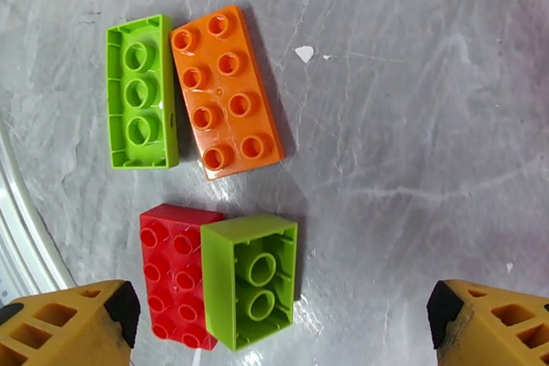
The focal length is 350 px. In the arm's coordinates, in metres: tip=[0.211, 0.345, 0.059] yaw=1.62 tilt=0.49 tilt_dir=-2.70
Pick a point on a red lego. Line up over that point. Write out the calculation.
Red lego: at (169, 235)
Spot straight below the gripper: (310, 248)
Gap right in the picture ≈ -0.055 m
Gap up in the picture ≈ 0.008 m
Picture right, in the arm's axes = (cos(yaw), sin(yaw)) = (cos(1.62), sin(1.62)) = (-0.049, 0.999)
Picture up, in the arm's axes = (-sin(yaw), cos(yaw)) = (-0.999, -0.049)
Move = gap right × picture right + gap up × picture up = -0.055 × (-0.049, 0.999) + 0.008 × (-0.999, -0.049) = (-0.005, -0.055) m
New position = tip + move = (0.211, 0.345) + (-0.005, -0.055) = (0.206, 0.290) m
Length of the move = √((-0.005)² + (-0.055)²) = 0.055 m
Lined up already (within 0.02 m)? 0.055 ≥ 0.02, so no
